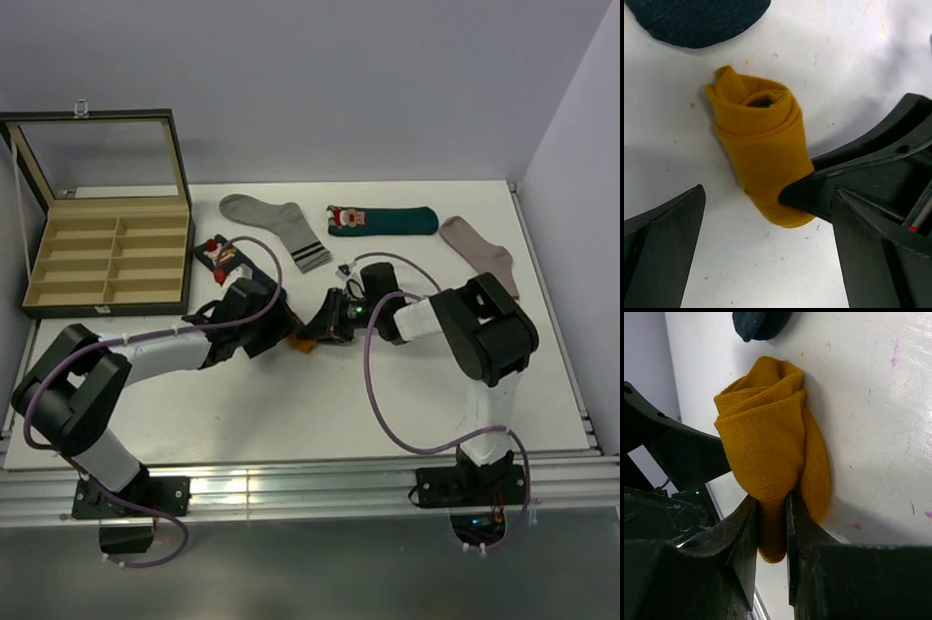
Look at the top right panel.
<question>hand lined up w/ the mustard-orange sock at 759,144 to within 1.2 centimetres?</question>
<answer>No</answer>
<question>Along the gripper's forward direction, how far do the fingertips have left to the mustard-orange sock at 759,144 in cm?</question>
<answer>The approach-axis offset between the TCP and the mustard-orange sock at 759,144 is 1.6 centimetres.</answer>
